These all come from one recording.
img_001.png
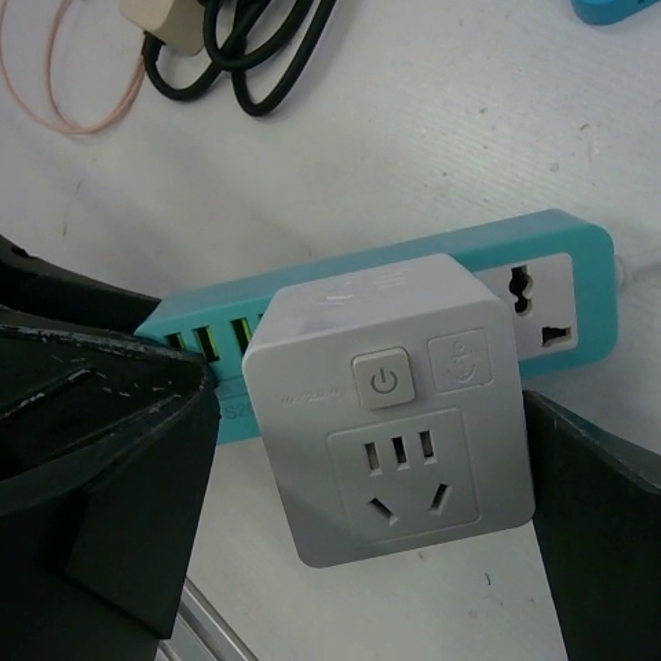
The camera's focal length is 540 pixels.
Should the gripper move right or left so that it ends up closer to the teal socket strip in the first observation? Left
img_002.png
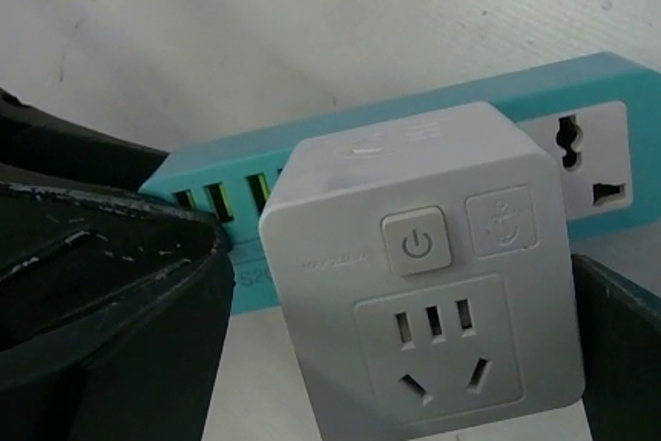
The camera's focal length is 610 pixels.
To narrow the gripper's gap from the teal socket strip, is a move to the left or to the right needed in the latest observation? Left
